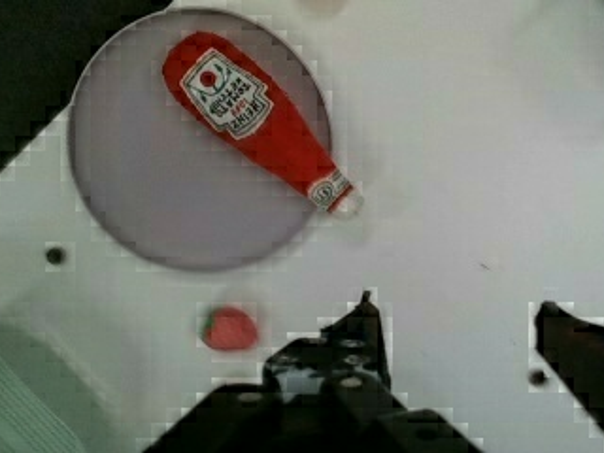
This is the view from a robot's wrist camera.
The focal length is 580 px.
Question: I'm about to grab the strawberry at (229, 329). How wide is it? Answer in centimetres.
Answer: roughly 4.8 cm

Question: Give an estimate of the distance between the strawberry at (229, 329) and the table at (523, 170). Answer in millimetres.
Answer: ~318 mm

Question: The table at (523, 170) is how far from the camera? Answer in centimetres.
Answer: The camera is 56.6 cm from the table at (523, 170).

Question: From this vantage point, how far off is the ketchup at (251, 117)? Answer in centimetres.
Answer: Roughly 50.4 cm.

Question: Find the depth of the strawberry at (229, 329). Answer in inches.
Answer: That's 21.2 in.

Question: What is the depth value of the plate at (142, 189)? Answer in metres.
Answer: It's 0.542 m away.

